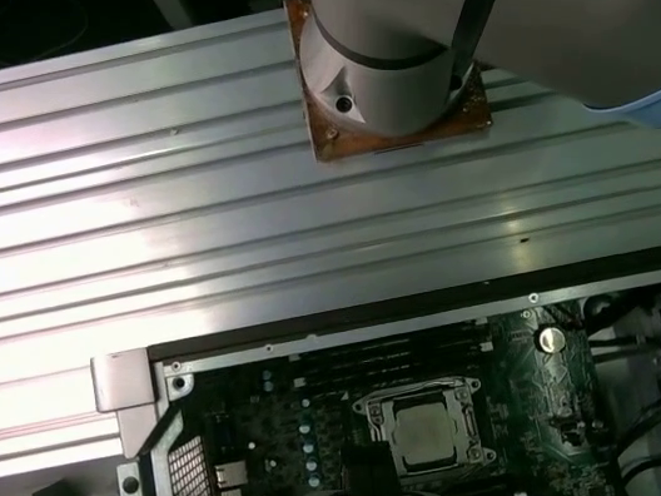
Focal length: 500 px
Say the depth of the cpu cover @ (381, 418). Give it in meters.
0.382
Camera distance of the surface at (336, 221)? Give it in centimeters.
44.1
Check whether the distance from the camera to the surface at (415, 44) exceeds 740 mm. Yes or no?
no
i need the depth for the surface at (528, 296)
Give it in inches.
9.8
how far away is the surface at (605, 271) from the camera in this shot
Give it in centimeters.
24.9
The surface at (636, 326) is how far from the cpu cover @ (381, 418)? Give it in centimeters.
22.7
